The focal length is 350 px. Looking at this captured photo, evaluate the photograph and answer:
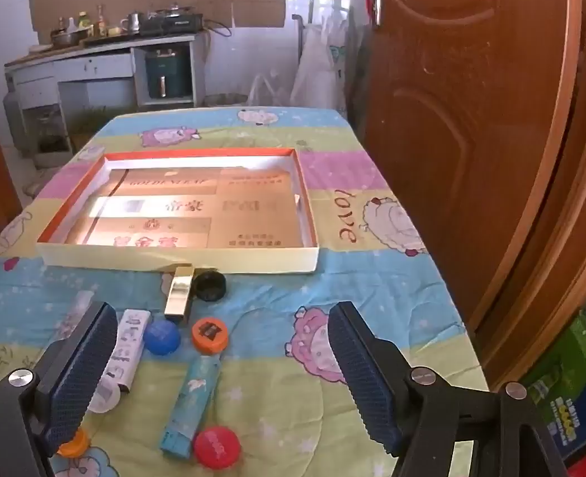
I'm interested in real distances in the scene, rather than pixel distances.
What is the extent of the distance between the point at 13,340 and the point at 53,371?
0.262 m

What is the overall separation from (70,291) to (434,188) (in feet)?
2.580

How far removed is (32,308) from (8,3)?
2.728 metres

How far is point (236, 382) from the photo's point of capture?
0.799 ft

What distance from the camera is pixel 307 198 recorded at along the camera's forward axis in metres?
0.398

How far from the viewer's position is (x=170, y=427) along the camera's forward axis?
0.198m

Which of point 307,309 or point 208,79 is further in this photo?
point 208,79

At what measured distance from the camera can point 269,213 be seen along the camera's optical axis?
0.413 metres

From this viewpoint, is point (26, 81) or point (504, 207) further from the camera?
point (26, 81)

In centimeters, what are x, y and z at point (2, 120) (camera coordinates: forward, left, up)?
(191.3, 227.8, 93.6)

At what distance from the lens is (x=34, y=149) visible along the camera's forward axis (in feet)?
5.674

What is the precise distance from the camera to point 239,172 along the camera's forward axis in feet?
1.621

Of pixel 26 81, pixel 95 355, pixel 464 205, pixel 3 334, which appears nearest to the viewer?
pixel 95 355

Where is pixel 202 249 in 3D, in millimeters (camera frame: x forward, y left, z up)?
(312, 83, -10)

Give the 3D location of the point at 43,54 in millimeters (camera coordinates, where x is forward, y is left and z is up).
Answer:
(1357, 1353, 1040)

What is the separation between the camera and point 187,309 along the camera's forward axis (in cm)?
28.1

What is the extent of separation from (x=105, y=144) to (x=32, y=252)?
1.069ft

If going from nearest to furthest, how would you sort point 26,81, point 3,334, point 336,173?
1. point 3,334
2. point 336,173
3. point 26,81

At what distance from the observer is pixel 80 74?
1.465 metres

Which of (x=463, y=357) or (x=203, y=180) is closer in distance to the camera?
(x=463, y=357)

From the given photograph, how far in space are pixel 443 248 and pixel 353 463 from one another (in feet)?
2.182

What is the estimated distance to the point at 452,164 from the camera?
709 millimetres

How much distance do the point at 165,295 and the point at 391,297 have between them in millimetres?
216
